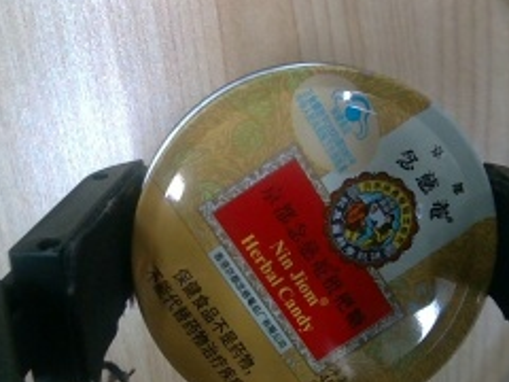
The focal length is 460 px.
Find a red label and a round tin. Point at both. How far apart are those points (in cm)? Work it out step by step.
Red label: at (323, 291), depth ≈ 8.3 cm
Round tin: at (314, 245), depth ≈ 8.2 cm
Difference in the image plane ≈ 0.9 cm
Depth difference = 8.3 - 8.2 = 0.1 cm
Total distance = √(difference in the image plane² + depth difference²) = √(0.9² + 0.1²) = 0.9 cm
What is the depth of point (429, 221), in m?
0.083
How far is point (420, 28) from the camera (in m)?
0.125
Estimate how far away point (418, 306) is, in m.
0.085
